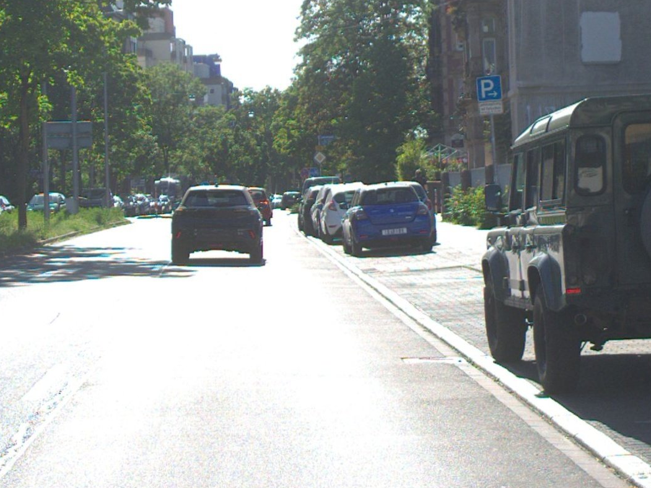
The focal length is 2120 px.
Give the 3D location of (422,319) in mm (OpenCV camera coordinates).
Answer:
(1096, 842, 24058)

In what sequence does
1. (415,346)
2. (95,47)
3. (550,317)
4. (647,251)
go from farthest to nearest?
(95,47) > (415,346) > (550,317) > (647,251)

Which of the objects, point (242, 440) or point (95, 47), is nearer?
point (242, 440)

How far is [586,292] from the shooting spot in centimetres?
1418

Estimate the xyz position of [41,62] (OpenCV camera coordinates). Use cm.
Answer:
(-742, -472, 5533)

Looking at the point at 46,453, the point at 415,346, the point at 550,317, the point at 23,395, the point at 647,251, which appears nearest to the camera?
the point at 46,453

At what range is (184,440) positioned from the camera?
41.5 feet

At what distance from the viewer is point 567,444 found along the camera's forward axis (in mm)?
12463

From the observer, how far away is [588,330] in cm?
1459

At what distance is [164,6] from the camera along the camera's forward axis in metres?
48.9

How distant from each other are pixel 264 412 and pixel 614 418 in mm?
2266

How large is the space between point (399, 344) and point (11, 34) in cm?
3086

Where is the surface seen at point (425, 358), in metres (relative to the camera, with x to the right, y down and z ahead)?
(0.87, 1.00, 18.67)

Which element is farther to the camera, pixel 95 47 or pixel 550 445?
pixel 95 47

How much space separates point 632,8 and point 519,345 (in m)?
56.8

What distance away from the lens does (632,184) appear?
46.5 feet

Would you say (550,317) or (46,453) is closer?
(46,453)

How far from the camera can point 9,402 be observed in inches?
577

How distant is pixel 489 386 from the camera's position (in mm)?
15878

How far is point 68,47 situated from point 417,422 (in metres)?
48.1

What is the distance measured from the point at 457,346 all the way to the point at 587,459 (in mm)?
8218

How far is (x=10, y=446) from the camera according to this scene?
40.0ft

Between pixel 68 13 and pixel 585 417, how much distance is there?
126 feet
